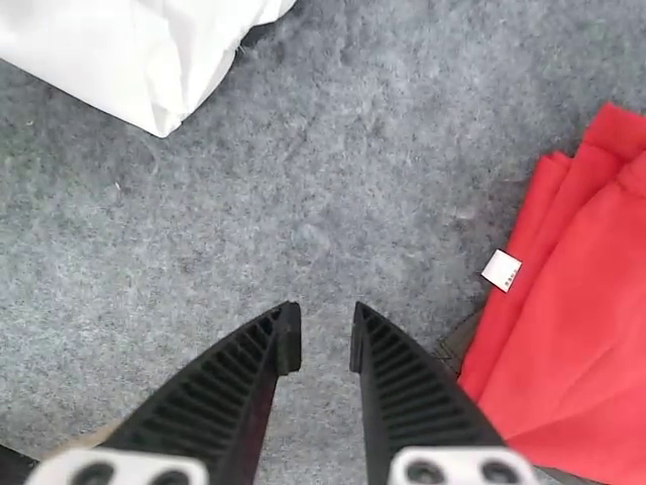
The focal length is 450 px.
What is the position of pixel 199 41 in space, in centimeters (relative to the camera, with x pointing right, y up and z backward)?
(-5.4, 8.1, -18.3)

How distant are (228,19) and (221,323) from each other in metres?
0.14

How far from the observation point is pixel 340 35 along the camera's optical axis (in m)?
0.20

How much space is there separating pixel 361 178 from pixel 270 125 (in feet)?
0.16

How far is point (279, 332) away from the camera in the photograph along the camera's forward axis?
0.12 m

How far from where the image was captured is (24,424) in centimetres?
24.1

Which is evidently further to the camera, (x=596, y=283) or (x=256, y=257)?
(x=256, y=257)

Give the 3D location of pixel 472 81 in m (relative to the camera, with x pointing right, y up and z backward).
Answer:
(0.063, 0.073, -0.205)

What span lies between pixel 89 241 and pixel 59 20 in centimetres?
9.4

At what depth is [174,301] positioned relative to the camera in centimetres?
22.6

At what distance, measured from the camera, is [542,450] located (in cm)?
22.6

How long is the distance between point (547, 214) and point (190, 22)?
0.547 ft

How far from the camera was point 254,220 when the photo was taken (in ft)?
0.71

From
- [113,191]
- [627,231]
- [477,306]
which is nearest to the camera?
[627,231]

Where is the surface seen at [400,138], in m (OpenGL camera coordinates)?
(0.031, 0.048, -0.210)

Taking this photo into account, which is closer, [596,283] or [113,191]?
[596,283]

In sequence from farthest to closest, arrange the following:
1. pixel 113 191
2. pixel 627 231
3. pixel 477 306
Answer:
pixel 477 306, pixel 113 191, pixel 627 231

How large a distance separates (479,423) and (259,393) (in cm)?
4.6

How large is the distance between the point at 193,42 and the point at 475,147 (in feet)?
0.43

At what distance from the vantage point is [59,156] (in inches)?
7.95

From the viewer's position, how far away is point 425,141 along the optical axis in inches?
8.31

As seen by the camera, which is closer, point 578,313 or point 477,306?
point 578,313

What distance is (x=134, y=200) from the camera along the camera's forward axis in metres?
0.21
